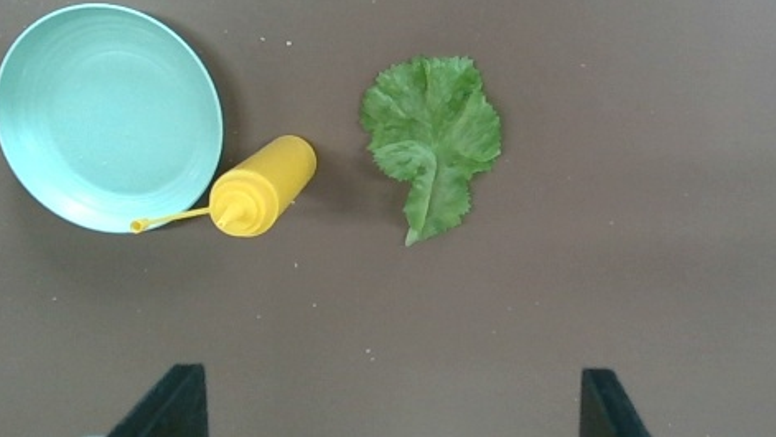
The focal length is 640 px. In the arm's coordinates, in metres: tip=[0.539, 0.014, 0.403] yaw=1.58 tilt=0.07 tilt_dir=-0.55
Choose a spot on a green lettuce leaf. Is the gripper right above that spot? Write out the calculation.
Green lettuce leaf: pixel (429, 119)
Going straight down, the gripper lands at: (441, 142)
Offset right in the image ≈ -0.010 m
Offset up in the image ≈ 0.020 m
Image right, in the arm's axes = (cos(yaw), sin(yaw)) = (cos(1.58), sin(1.58)) = (-0.009, 1.000)
Image up, in the arm's axes = (-sin(yaw), cos(yaw)) = (-1.000, -0.009)
Move = offset right × image right + offset up × image up = -0.010 × (-0.009, 1.000) + 0.020 × (-1.000, -0.009) = (-0.020, -0.010) m
Target = tip + move = (0.539, 0.014) + (-0.020, -0.010) = (0.519, 0.004) m
Distance to move = √((-0.020)² + (-0.010)²) = 0.022 m
Lined up (within 0.02 m)? 0.022 ≥ 0.02, so no
